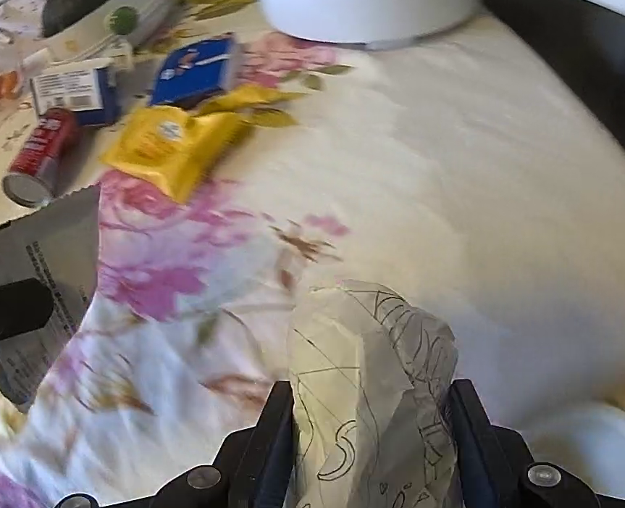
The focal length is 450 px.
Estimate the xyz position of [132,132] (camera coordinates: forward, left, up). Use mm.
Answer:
(331, 147, 97)

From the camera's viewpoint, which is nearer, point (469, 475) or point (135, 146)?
point (469, 475)

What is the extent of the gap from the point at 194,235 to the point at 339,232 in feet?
0.31

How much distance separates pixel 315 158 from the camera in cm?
29.4

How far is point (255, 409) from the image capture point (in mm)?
208

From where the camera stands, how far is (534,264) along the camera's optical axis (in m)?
0.22

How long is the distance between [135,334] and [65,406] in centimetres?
6.8

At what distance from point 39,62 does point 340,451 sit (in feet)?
2.21

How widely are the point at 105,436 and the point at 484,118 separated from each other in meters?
0.31

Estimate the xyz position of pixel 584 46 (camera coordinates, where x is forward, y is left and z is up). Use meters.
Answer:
(0.402, -0.301, 0.245)

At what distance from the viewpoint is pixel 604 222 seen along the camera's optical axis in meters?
0.22

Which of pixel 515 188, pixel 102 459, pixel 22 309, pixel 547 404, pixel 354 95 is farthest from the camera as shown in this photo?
pixel 354 95

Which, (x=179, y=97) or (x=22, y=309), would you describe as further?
(x=179, y=97)

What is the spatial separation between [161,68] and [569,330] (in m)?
0.38

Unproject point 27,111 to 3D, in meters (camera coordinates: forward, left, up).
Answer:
(0.453, 0.359, 0.177)

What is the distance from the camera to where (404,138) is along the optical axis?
11.34 inches

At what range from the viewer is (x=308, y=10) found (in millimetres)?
331

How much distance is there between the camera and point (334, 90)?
1.086 feet

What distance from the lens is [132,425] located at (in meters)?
0.22

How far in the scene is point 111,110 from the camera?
0.36 meters

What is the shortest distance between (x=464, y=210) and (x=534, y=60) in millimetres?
182

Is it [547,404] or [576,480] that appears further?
[547,404]

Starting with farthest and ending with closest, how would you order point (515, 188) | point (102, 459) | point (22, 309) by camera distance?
point (515, 188)
point (102, 459)
point (22, 309)
